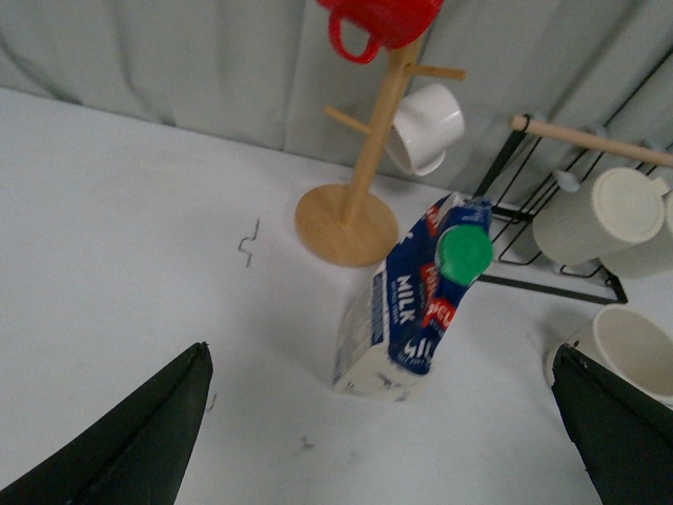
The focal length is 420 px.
(1) From the camera's view, which side of the gripper is the round green screw cap at pixel 466,247 on, right or left?
Solution: right
(2) Reading the photo row by row from the top, which of the cup or the round green screw cap at pixel 466,247 would you reach first?
Solution: the cup
(3) If a loop walks image rows from top to bottom, which of the cup or the round green screw cap at pixel 466,247 does it hit first?
Solution: the cup
(4) If the next step is grabbing the cup, which way, right or left in the camera image, should the gripper head?
Solution: right
